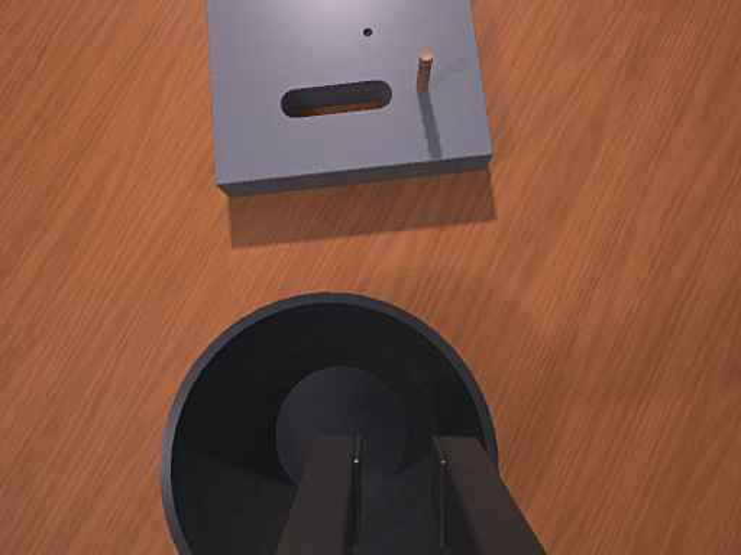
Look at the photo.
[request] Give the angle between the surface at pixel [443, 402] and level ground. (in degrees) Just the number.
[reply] 61
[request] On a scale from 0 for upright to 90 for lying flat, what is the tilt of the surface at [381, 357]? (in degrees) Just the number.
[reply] 33
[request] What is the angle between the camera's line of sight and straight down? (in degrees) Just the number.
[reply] 8
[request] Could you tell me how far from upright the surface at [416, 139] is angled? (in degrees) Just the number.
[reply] 90
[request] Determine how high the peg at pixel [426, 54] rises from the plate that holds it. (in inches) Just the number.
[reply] 1.0
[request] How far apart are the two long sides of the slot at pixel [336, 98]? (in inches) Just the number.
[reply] 0.6
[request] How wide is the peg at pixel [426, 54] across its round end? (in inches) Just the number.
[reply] 0.2
